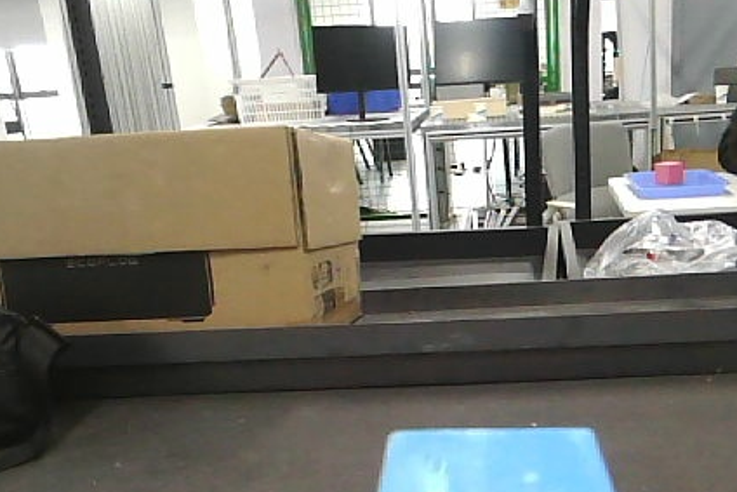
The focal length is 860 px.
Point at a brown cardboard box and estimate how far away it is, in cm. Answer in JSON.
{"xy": [188, 230], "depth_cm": 92.6}
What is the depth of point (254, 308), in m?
0.951
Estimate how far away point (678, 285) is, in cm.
114.3
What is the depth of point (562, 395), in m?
0.892
